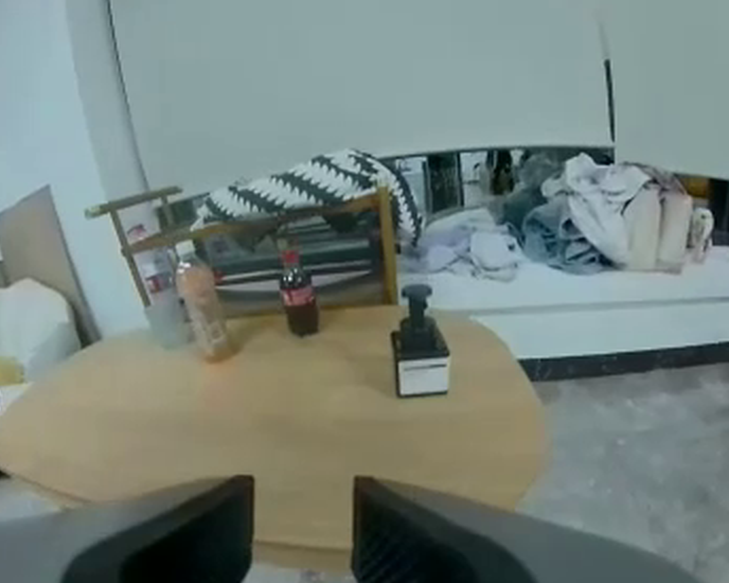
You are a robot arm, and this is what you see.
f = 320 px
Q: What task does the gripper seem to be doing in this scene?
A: It seems to be getting ready to pick up one of the items on the table.
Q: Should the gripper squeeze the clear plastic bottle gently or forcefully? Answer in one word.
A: Gently
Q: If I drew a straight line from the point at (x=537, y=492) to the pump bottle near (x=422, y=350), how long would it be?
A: It comes to 0.626 metres.
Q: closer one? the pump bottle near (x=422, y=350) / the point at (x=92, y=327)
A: The pump bottle near (x=422, y=350) is in front.
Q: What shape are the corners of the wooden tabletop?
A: Rounded
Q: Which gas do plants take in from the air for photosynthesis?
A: Carbon dioxide
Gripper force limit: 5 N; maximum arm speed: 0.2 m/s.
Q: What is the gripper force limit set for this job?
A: The gripper force limit is 5 N.
